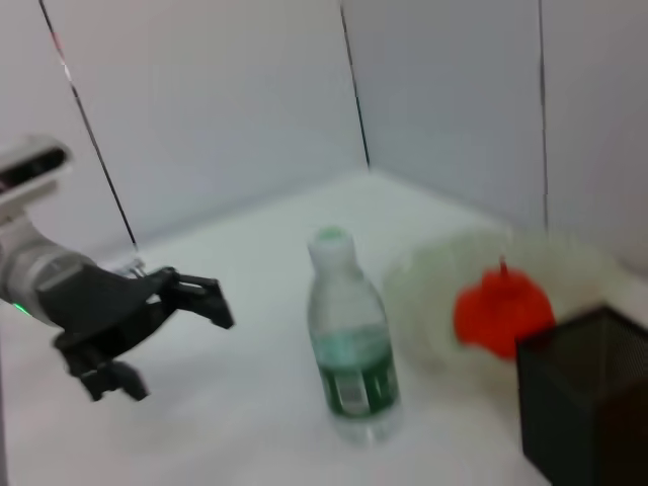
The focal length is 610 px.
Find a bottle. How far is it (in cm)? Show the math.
Position in the image: (347, 321)
Endpoints: (312, 344), (387, 326)
Apparent span = sqrt((387 - 312)**2 + (344 - 326)**2) = 77 px
True span ~ 5.8 cm
Depth = focal length * true span / apparent span = 610 * 5.8 / 77 = 45.9 cm
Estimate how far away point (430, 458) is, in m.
0.468
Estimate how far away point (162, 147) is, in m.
0.918
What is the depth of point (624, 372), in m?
0.367
